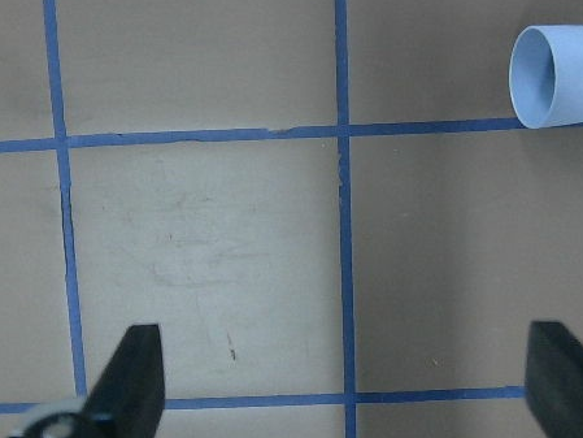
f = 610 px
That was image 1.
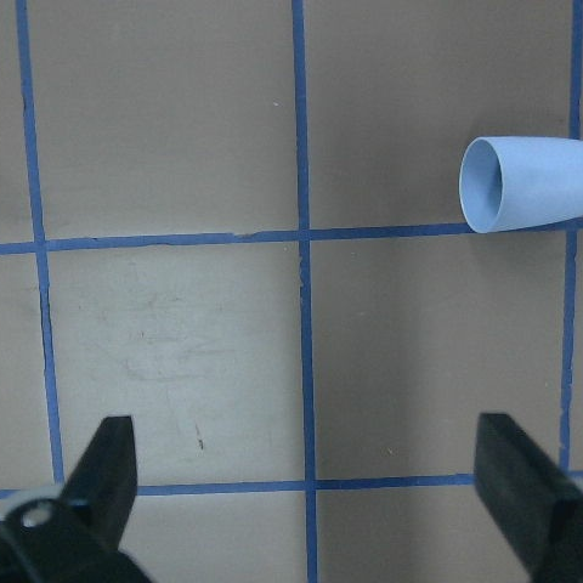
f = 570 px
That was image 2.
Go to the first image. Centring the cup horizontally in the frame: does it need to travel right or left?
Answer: left
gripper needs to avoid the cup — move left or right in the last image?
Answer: left
